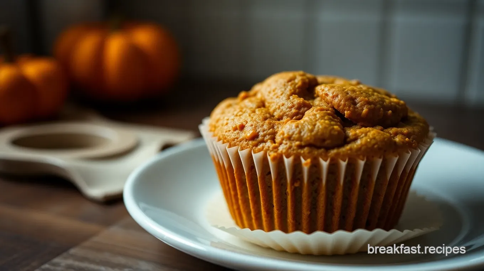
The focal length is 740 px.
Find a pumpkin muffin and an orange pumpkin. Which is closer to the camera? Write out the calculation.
Pumpkin muffin: at (314, 153), depth: about 25.2 cm
Orange pumpkin: at (118, 60), depth: about 45.5 cm
Comparison: 25.2 < 45.5
Closer: pumpkin muffin
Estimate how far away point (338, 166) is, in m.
0.253
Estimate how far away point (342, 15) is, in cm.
49.9
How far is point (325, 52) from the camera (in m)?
0.518
